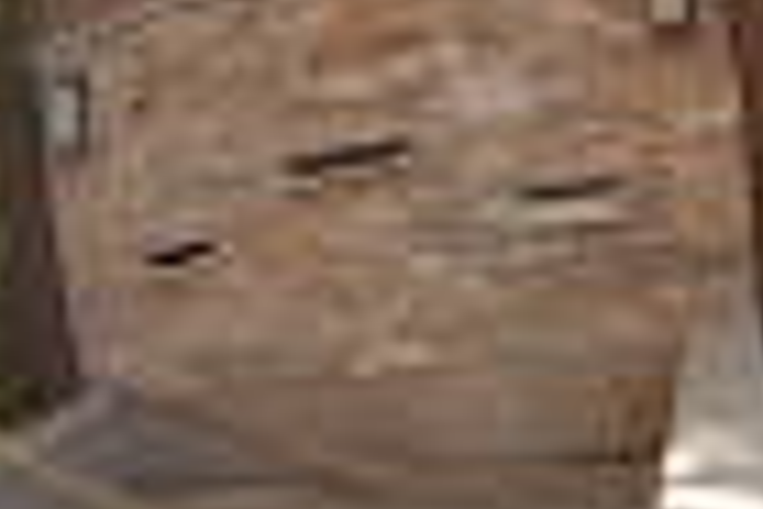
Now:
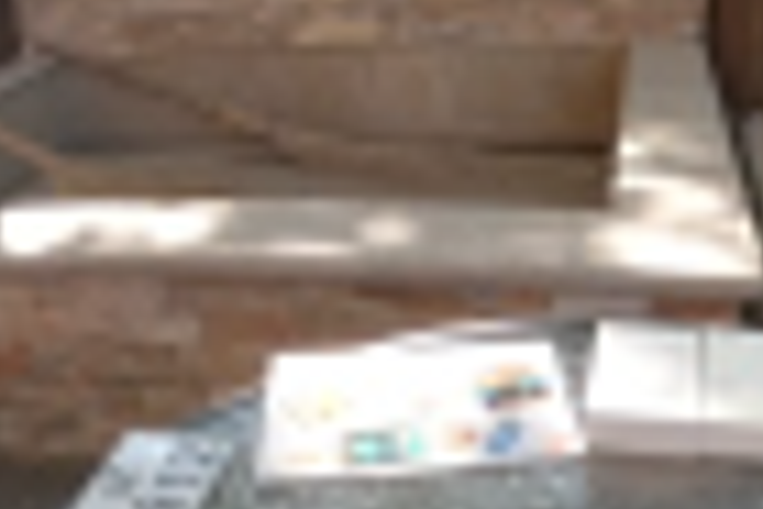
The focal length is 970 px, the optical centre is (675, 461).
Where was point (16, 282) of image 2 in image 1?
out of view
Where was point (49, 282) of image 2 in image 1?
out of view
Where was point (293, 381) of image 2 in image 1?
out of view
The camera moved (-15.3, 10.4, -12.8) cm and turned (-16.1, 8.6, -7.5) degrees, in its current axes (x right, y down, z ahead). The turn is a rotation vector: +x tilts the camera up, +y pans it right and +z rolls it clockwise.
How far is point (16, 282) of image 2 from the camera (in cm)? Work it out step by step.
Same point in image 1: out of view, so can't triangulate
Depth ≈ 144.6 cm
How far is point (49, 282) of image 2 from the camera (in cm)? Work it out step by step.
Same point in image 1: out of view, so can't triangulate
Depth ≈ 145.1 cm
